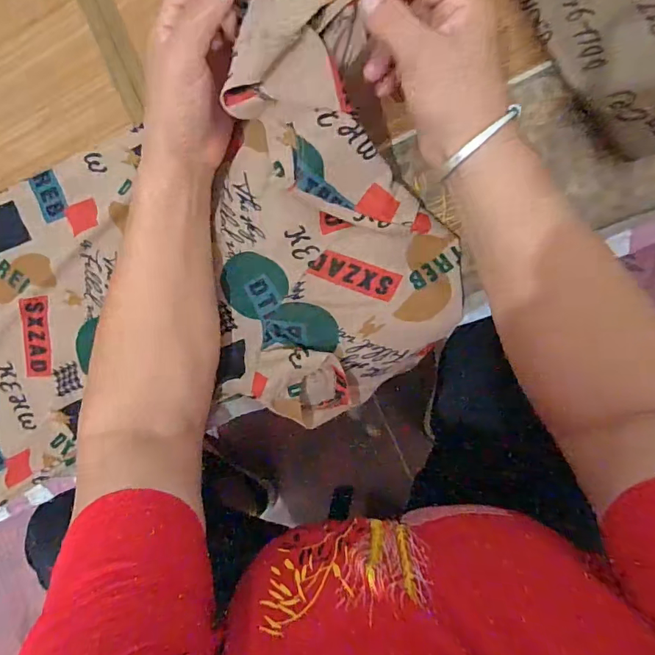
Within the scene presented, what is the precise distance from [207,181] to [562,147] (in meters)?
0.25

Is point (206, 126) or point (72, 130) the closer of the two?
point (206, 126)

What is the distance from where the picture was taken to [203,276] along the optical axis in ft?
1.09

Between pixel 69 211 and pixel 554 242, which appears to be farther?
pixel 69 211

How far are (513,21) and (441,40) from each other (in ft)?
0.37

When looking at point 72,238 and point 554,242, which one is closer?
point 554,242

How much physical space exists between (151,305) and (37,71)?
0.24 m

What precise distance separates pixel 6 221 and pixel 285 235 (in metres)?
0.24

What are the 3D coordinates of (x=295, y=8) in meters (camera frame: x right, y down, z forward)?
(-0.020, -0.182, 0.263)

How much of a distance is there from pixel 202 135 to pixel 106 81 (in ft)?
0.47

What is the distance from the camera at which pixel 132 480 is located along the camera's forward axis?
0.30 m

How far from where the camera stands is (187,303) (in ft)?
1.05

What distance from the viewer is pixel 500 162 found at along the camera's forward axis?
0.30 m

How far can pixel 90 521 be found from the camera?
25.4cm

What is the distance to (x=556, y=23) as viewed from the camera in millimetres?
336

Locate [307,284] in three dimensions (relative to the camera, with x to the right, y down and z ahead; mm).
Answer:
(-18, -33, 347)

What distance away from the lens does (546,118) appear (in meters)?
0.35

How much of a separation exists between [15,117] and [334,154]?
0.908 ft

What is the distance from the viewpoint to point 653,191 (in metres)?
0.35

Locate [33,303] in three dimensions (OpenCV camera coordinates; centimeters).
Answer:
(-25.3, -2.0, 35.8)

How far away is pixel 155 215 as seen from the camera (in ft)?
0.97
